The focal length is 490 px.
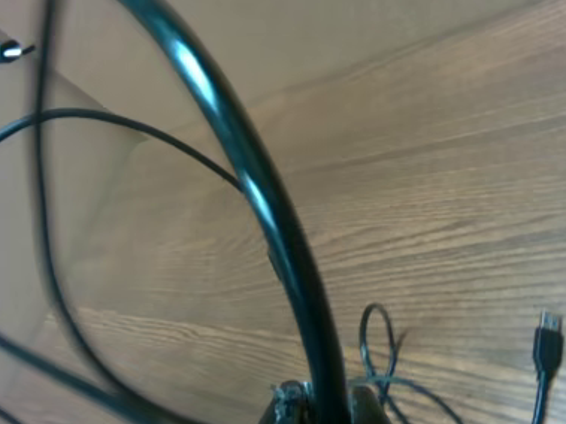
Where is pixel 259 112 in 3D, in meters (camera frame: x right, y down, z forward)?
(-0.035, -0.157, 0.787)

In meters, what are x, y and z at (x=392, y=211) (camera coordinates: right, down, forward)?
(0.110, -0.001, 0.476)

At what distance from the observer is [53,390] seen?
2.615ft

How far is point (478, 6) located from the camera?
51.4 centimetres

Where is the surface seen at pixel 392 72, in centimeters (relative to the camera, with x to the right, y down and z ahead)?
(13.6, -17.3, 59.4)

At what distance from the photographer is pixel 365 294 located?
1.464ft

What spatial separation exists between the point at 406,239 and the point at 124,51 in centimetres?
60.8

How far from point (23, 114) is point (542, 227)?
963mm

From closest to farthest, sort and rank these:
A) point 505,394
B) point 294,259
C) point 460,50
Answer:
1. point 294,259
2. point 505,394
3. point 460,50

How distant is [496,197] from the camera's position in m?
0.397

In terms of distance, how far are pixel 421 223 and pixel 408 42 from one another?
0.268 metres

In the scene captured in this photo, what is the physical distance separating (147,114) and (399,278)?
72.1cm

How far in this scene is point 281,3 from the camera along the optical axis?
0.614 meters

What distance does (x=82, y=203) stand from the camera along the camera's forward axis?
1.062 metres

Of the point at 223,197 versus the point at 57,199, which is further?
the point at 57,199

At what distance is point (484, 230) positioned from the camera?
0.390 meters

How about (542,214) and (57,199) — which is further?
(57,199)

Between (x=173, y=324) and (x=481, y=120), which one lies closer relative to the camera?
(x=481, y=120)

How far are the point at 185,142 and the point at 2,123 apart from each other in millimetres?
347

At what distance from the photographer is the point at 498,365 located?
1.073 feet

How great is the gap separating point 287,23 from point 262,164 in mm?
611

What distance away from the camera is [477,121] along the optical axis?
1.496 ft

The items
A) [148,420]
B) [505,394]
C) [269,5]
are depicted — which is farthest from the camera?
[269,5]
